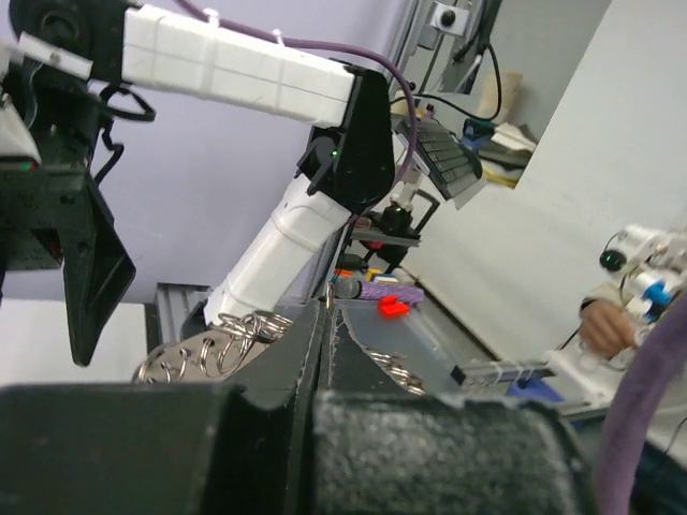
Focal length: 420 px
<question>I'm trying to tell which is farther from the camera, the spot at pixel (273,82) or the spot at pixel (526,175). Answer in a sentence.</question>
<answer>When the spot at pixel (273,82) and the spot at pixel (526,175) are compared by camera distance, the farther is the spot at pixel (526,175).</answer>
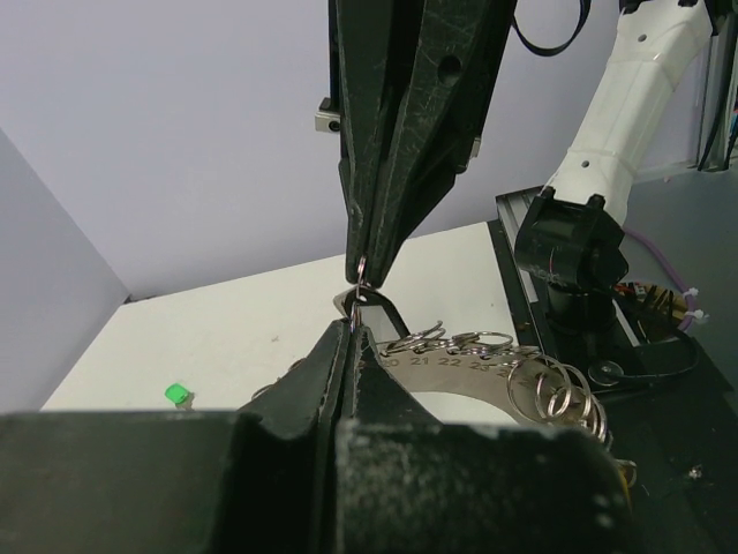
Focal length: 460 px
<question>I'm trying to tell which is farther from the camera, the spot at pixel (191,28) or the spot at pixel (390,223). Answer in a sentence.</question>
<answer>When the spot at pixel (191,28) and the spot at pixel (390,223) are compared by camera distance, the farther is the spot at pixel (191,28).</answer>
